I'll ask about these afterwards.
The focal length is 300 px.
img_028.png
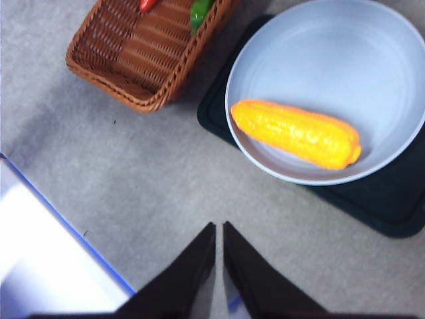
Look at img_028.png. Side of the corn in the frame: right.
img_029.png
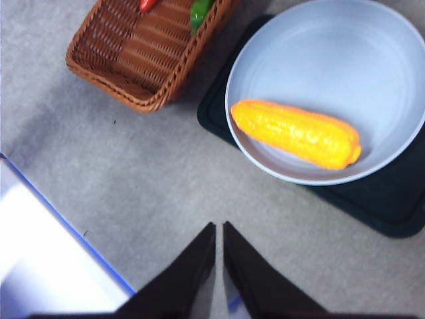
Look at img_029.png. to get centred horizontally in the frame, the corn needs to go left.
